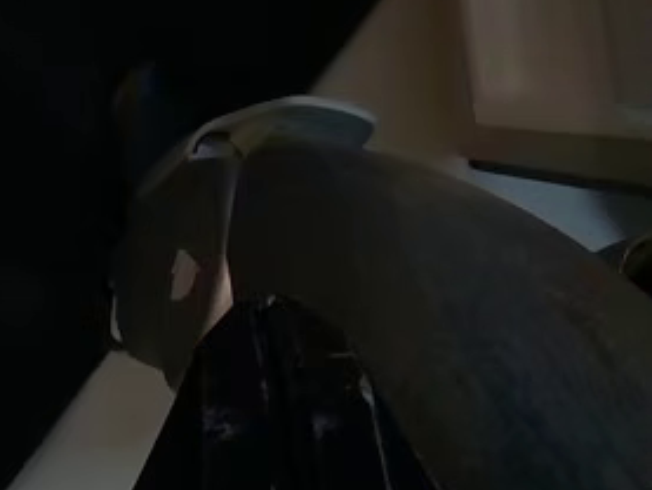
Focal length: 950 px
Between the spot at pixel (363, 418) and the spot at pixel (361, 12), the one that lies farther from the camera is the spot at pixel (361, 12).
Along the camera's viewing axis, the spot at pixel (109, 83) is 591 mm out.
From the viewpoint of this photo, the spot at pixel (104, 147) is 597 mm away.
